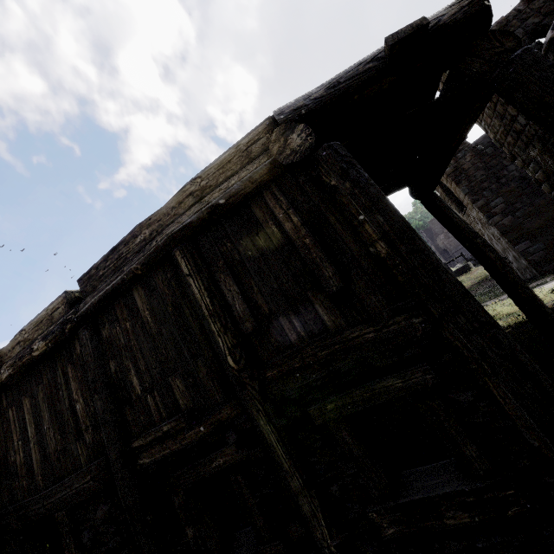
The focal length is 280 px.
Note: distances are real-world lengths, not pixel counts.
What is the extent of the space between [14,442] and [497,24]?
19597mm

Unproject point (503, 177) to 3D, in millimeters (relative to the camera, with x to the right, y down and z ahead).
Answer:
(13522, -5972, 16547)

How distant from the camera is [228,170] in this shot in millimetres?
3910

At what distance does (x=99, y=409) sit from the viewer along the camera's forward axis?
4.25 m

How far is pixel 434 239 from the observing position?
175 ft

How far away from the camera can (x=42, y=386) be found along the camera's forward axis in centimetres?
508

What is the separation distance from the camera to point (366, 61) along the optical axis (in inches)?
127

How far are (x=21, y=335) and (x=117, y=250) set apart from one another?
291 centimetres

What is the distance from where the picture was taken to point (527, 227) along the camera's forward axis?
15.9 m

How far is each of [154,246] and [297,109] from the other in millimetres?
2761

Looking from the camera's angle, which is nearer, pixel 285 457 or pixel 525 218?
pixel 285 457

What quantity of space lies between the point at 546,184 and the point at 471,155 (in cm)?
890

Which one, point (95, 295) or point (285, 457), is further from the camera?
point (95, 295)

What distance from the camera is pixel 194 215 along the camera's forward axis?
399cm

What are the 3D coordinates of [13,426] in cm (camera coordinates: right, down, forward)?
(-503, 285, 529)

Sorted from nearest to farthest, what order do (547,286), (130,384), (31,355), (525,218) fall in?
(130,384), (31,355), (547,286), (525,218)

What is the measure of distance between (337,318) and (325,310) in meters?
0.17

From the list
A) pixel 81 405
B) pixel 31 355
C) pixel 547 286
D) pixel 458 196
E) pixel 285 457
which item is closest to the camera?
pixel 285 457

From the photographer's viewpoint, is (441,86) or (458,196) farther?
(458,196)

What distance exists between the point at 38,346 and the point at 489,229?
74.6ft

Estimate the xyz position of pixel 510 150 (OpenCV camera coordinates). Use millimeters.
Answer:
(8922, -4850, 10594)

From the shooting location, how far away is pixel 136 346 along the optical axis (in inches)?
168

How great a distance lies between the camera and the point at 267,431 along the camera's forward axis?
3.29 meters
